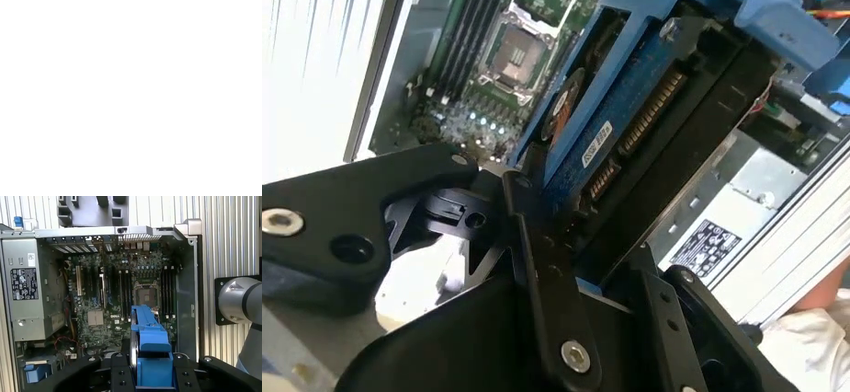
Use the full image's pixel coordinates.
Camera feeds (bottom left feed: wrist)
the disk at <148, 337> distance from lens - 10.0 cm
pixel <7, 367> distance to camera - 49.7 cm
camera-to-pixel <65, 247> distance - 37.9 cm
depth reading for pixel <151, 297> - 48.9 cm
